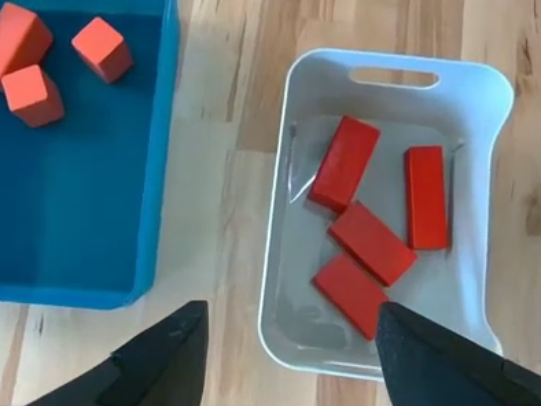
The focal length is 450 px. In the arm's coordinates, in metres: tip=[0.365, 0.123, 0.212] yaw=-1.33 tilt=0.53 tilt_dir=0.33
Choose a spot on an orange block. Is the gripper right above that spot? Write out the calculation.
Orange block: at (17, 41)
Going straight down, the gripper lands at: (291, 325)
Gap right in the image ~ -0.203 m
Gap up in the image ~ 0.209 m
Image right, in the arm's axes = (cos(yaw), sin(yaw)) = (cos(-1.33), sin(-1.33)) = (0.238, -0.971)
Image up, in the arm's axes = (-sin(yaw), cos(yaw)) = (0.971, 0.238)
Move = gap right * image right + gap up * image up = -0.203 * (0.238, -0.971) + 0.209 * (0.971, 0.238) = (0.155, 0.247) m
Goal = tip + move = (0.365, 0.123) + (0.155, 0.247) = (0.520, 0.370) m
Distance to move = sqrt(0.155**2 + 0.247**2) = 0.292 m
Lined up (within 0.02 m)? 0.292 >= 0.02, so no
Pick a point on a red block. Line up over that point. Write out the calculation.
Red block: at (356, 139)
Going straight down, the gripper lands at: (291, 325)
Gap right in the image ~ 0.047 m
Gap up in the image ~ 0.128 m
Image right, in the arm's axes = (cos(yaw), sin(yaw)) = (cos(-1.33), sin(-1.33)) = (0.238, -0.971)
Image up, in the arm's axes = (-sin(yaw), cos(yaw)) = (0.971, 0.238)
Move = gap right * image right + gap up * image up = 0.047 * (0.238, -0.971) + 0.128 * (0.971, 0.238) = (0.135, -0.015) m
Goal = tip + move = (0.365, 0.123) + (0.135, -0.015) = (0.500, 0.108) m
Distance to move = sqrt(0.135**2 + (-0.015)**2) = 0.136 m
Lined up already (within 0.02 m)? 0.136 >= 0.02, so no
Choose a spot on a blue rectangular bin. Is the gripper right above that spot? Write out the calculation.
Blue rectangular bin: at (11, 209)
Going straight down, the gripper lands at: (291, 325)
Gap right in the image ~ -0.216 m
Gap up in the image ~ 0.089 m
Image right, in the arm's axes = (cos(yaw), sin(yaw)) = (cos(-1.33), sin(-1.33)) = (0.238, -0.971)
Image up, in the arm's axes = (-sin(yaw), cos(yaw)) = (0.971, 0.238)
Move = gap right * image right + gap up * image up = -0.216 * (0.238, -0.971) + 0.089 * (0.971, 0.238) = (0.035, 0.231) m
Goal = tip + move = (0.365, 0.123) + (0.035, 0.231) = (0.400, 0.354) m
Distance to move = sqrt(0.035**2 + 0.231**2) = 0.234 m
Lined up (within 0.02 m)? 0.234 >= 0.02, so no
